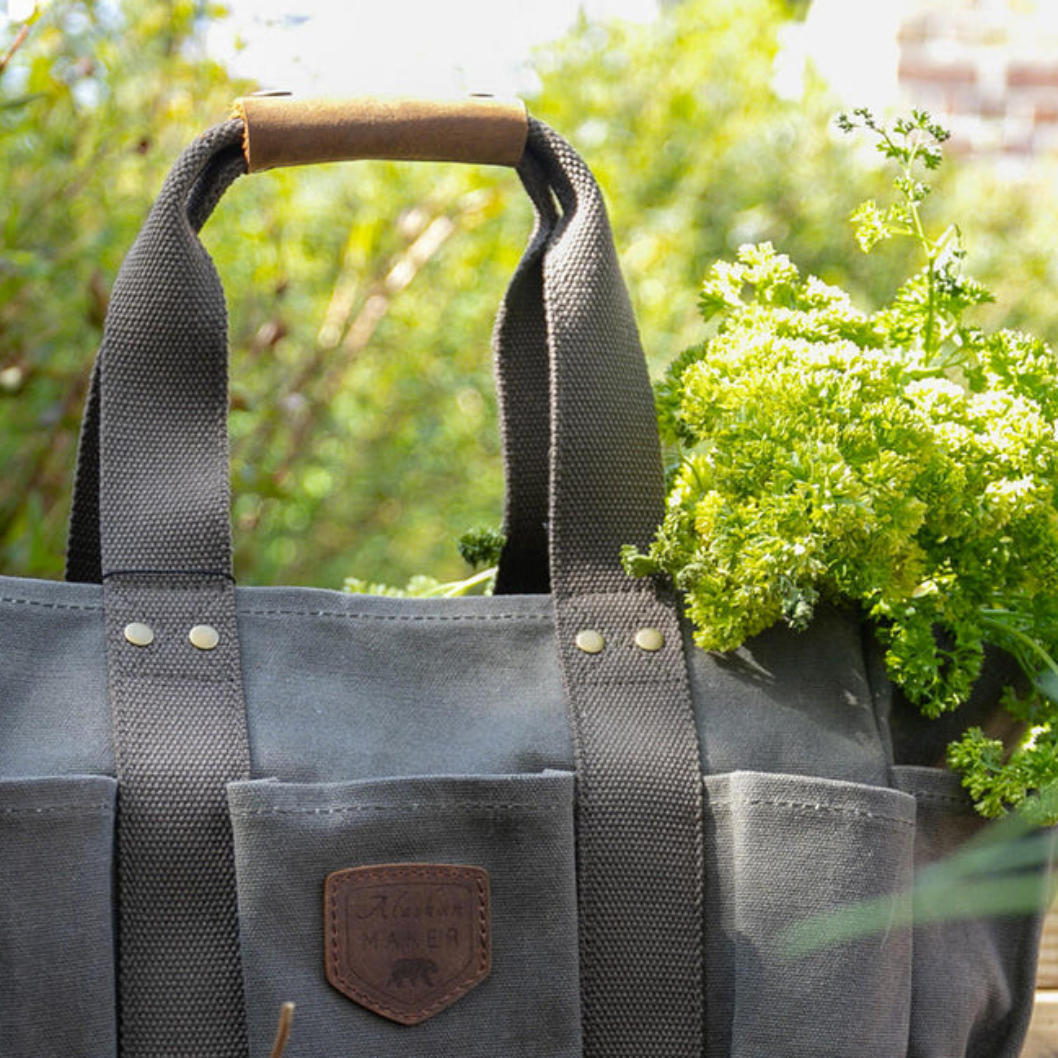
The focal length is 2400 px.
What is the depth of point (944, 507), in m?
0.91
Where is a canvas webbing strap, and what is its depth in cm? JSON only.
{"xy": [173, 775], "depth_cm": 86.2}
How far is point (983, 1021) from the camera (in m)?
0.94
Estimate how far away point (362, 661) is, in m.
0.91
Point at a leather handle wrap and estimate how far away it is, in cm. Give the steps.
Position in the image: (380, 129)
Opposite edges: (243, 129), (527, 129)
Span in pixels = 527 - 243 = 284 px
Actual span ≈ 11.1 cm
Distance = focal length * actual span / span in pixels = 2400 * 11.1 / 284 = 93.8 cm
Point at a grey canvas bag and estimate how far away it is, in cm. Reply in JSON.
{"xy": [325, 869], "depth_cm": 85.7}
